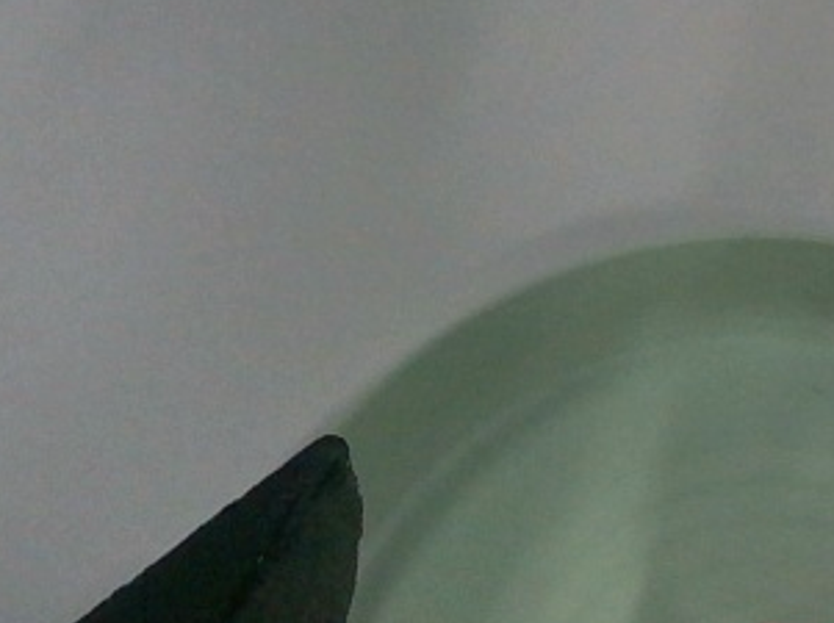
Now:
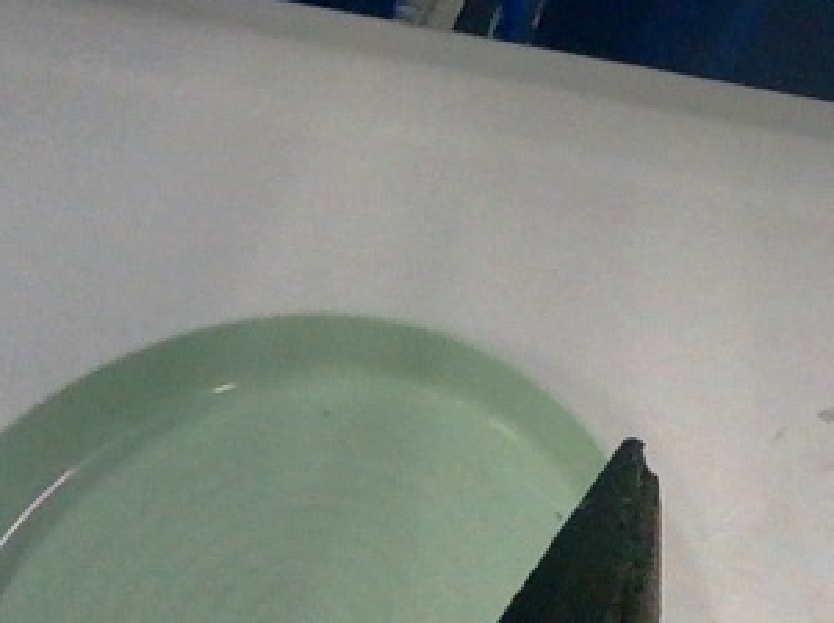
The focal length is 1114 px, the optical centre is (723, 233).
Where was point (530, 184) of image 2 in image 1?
out of view
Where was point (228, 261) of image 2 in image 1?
[660, 92]
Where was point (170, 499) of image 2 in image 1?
[594, 497]
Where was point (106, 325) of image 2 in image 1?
[494, 174]
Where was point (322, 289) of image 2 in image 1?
[795, 159]
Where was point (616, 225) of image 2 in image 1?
out of view
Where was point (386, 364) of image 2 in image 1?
out of view
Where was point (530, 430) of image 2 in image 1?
out of view
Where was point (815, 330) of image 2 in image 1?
out of view
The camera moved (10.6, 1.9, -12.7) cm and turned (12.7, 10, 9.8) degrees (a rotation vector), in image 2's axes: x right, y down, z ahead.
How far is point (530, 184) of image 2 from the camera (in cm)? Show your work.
In image 1: out of view, so can't triangulate
Depth ≈ 41.7 cm
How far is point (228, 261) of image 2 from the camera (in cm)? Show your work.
In image 1: (660, 92)
Lens distortion: small
With the camera's turn undone = (660, 92) rotated by (-12.7, -10, -9.8) degrees = (459, 369)
Shift in x = 459 − 228 = 231 px
Pixels from centre = 459 − 723 = -264 px
Depth = (focal length × move right − pixels from centre × move ahead) ÷ shift = (1114 × 10.6 − (-264) × (-12.7)) ÷ 231 = (11808.4 − 3352.8) ÷ 231 = 8455.6 ÷ 231 = 36.6 cm
